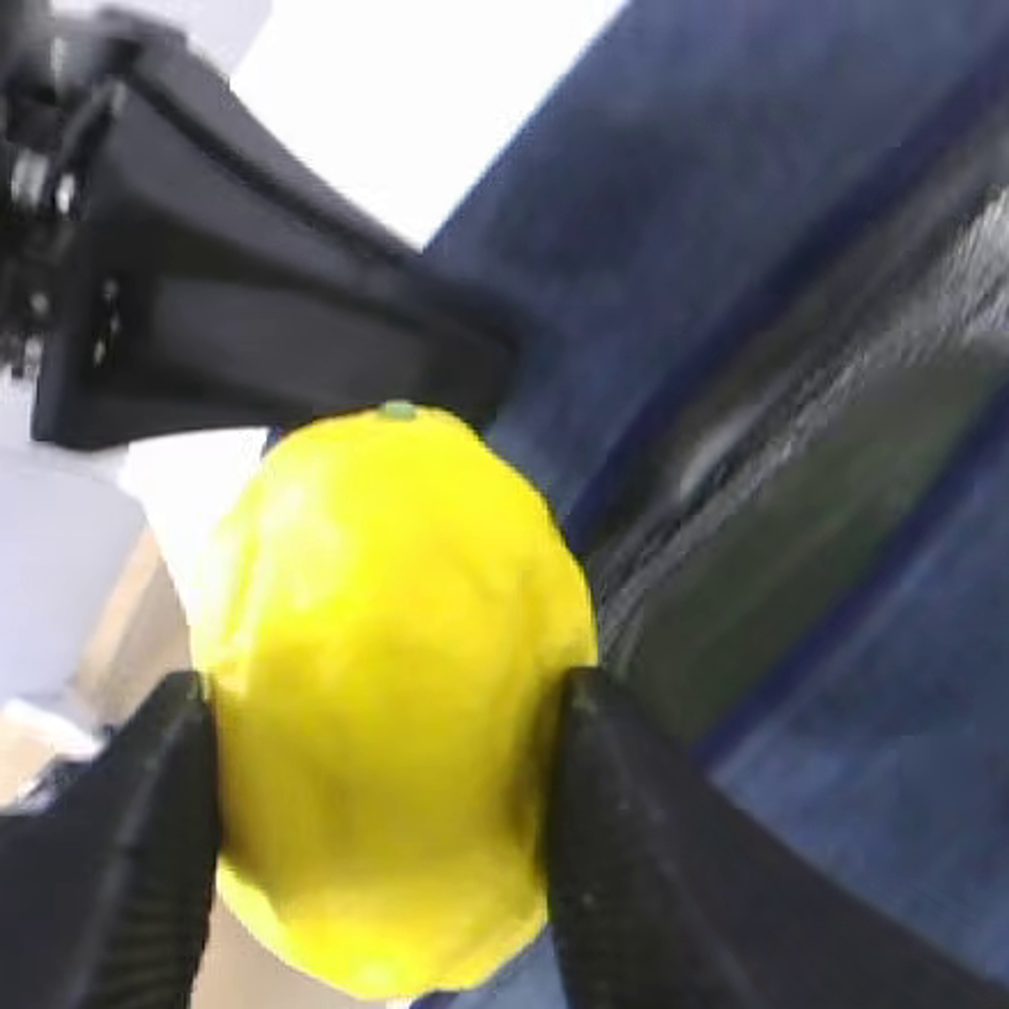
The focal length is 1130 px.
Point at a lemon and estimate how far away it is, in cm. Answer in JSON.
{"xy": [394, 621], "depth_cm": 10.9}
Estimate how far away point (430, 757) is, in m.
0.110
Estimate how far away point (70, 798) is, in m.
0.091
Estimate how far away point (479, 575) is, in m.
0.112
